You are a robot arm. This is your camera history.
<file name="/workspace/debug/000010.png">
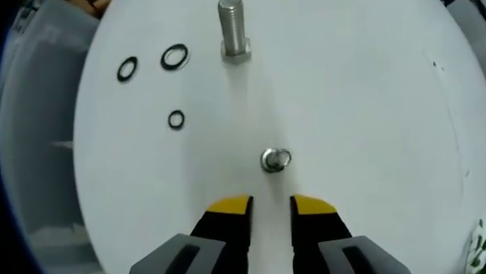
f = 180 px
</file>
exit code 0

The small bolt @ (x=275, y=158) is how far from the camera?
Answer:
~14.4 centimetres
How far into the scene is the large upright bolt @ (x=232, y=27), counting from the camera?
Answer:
~12.5 centimetres
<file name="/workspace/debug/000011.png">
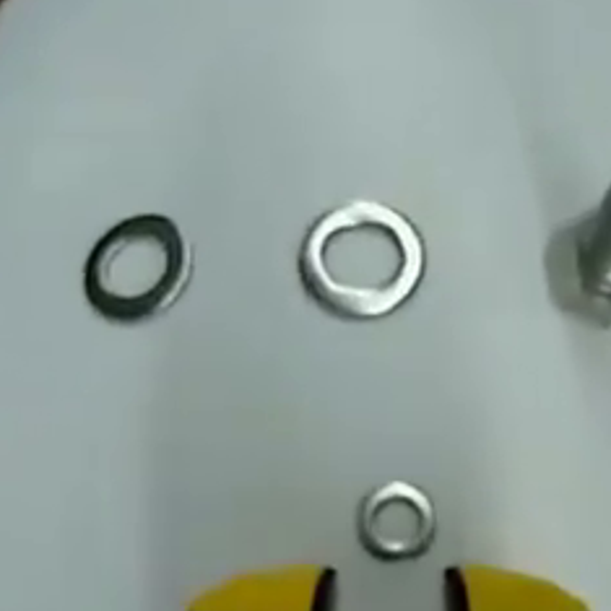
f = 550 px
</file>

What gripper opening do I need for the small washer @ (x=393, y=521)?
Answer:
~1.9 centimetres
